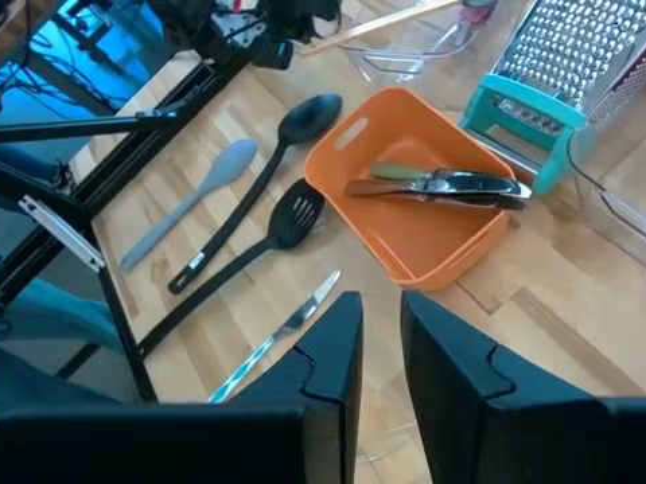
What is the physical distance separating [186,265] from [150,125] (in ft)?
0.842

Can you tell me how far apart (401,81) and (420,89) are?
0.109ft

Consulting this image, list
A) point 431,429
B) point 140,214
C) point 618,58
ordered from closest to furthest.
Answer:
point 431,429 < point 618,58 < point 140,214

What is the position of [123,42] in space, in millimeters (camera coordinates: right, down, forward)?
(-1193, -1197, 2664)

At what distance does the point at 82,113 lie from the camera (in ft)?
5.763

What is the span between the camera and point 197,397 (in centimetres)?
52.9

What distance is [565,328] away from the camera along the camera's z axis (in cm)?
37.4

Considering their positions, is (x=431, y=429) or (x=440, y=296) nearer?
(x=431, y=429)

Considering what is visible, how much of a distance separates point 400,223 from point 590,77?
22.5cm

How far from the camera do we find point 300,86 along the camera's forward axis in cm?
65.1

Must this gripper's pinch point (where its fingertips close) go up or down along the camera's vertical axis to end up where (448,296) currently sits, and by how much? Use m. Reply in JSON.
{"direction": "down", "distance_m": 0.037}

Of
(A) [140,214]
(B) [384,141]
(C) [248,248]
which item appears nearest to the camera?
(B) [384,141]

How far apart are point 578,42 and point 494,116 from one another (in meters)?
0.099

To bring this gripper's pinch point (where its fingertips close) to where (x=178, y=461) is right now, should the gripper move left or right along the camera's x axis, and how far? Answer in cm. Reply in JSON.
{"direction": "left", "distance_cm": 2.8}

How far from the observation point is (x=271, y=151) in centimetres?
62.8

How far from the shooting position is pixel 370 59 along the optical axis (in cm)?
60.5

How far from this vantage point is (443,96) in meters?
0.526

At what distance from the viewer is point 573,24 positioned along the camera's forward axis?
14.63 inches

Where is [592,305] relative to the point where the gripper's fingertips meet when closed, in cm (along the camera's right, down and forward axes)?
(22.1, 3.8, 26.2)

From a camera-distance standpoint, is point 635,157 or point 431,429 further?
point 635,157

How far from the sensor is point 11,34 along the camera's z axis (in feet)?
4.575

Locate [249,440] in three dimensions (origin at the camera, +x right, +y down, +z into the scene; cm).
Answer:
(-0.6, 1.5, 3.4)

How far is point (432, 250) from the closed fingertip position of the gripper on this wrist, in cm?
36.0

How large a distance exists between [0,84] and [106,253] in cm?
129.7

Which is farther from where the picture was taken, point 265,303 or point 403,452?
point 265,303

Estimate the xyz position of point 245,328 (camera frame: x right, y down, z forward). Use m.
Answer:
(-0.092, 0.104, 0.534)

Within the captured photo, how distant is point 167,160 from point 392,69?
0.394 m
